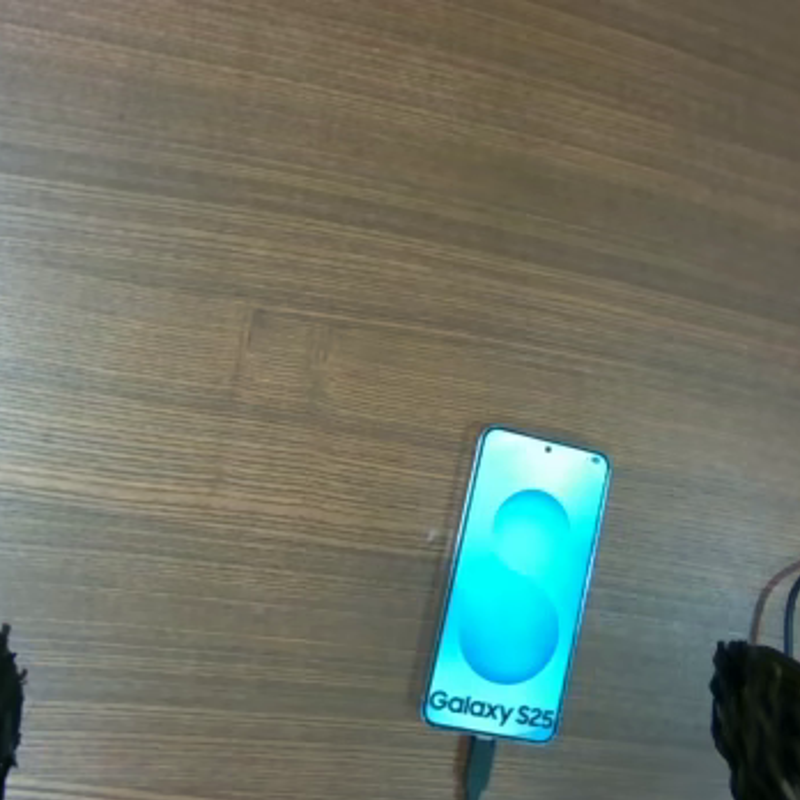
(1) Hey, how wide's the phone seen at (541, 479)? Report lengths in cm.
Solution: around 6.8 centimeters
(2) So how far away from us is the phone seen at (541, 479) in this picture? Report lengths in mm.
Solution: around 368 millimeters
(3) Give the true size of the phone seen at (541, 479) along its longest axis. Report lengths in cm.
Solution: around 14.5 centimeters
